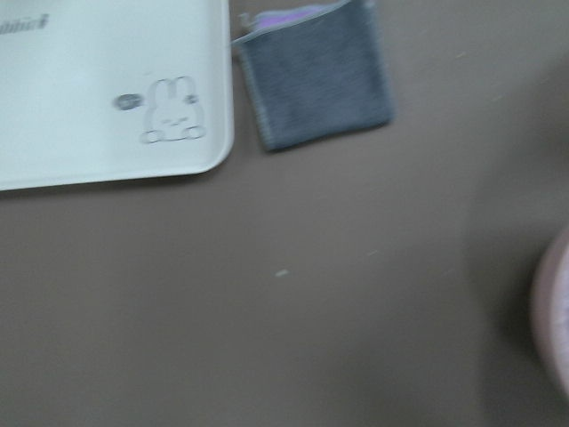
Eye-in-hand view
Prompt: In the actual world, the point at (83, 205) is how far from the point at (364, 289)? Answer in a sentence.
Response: In the real scene, the point at (83, 205) and the point at (364, 289) are separated by 11.0 inches, point to point.

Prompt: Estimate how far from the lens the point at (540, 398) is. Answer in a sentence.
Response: From the look of it, the point at (540, 398) is 13.7 inches from the camera.

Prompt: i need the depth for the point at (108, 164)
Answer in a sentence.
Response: The point at (108, 164) has a depth from the camera of 15.7 inches.

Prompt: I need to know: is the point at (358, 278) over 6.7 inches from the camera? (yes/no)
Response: Yes

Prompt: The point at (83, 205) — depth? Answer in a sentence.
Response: In camera coordinates, the point at (83, 205) has a depth of 15.7 inches.

